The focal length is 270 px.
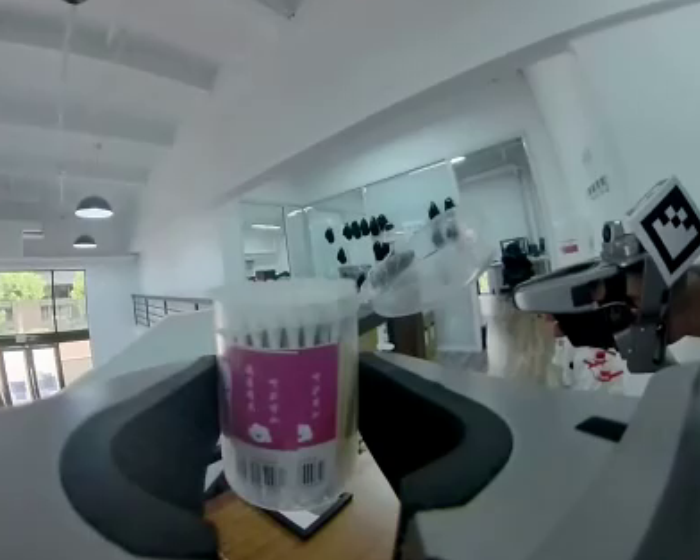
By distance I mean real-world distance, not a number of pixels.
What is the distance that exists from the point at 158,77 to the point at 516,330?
19.239ft

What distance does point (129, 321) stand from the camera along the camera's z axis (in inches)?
211.10

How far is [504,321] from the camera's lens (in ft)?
14.569

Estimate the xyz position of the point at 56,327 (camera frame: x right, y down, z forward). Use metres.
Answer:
(-6.463, 1.491, 3.975)

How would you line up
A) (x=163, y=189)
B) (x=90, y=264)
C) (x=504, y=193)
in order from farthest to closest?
(x=504, y=193) → (x=90, y=264) → (x=163, y=189)

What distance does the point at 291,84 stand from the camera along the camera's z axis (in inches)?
72.24

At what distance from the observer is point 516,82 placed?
2550 millimetres

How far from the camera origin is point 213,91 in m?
2.526

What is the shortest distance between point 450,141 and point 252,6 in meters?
2.704

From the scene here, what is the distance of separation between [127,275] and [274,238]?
166.00 inches

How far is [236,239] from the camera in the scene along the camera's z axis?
338.9 cm

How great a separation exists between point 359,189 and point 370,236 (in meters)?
0.723

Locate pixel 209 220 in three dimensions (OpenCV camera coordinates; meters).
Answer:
(-1.861, -0.768, 3.211)

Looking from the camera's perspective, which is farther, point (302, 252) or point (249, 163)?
point (302, 252)

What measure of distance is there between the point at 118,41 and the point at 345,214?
376.4cm

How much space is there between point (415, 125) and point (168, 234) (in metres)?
4.400

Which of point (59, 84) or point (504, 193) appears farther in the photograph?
point (504, 193)

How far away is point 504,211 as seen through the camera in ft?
20.150

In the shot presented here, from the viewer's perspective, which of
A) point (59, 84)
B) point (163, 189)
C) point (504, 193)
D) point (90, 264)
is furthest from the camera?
point (504, 193)

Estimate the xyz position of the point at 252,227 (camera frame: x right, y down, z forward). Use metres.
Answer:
(-1.523, -0.813, 4.004)

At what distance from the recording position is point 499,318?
4.716 m

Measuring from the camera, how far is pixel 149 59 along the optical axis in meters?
1.772
